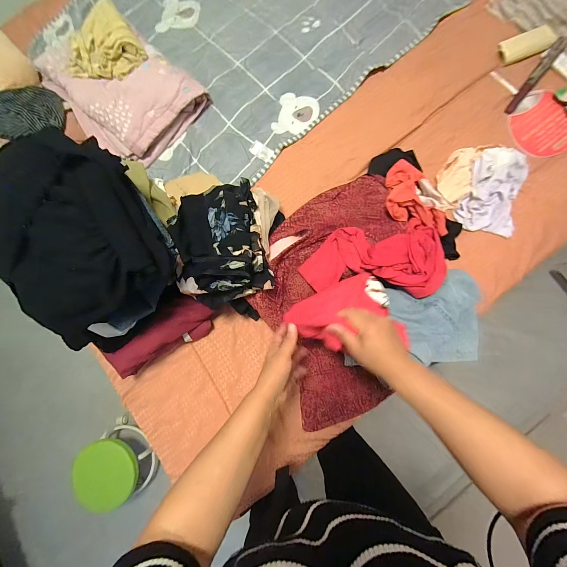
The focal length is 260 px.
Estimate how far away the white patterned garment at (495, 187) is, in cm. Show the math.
Edge pixels: (502, 147), (481, 231)
Real size ≈ 23.8 cm
Apparent size = √((502 - 481)² + (231 - 147)²) = 87 px
Depth = focal length · real size / apparent size = 260 · 23.8 / 87 = 71.1 cm
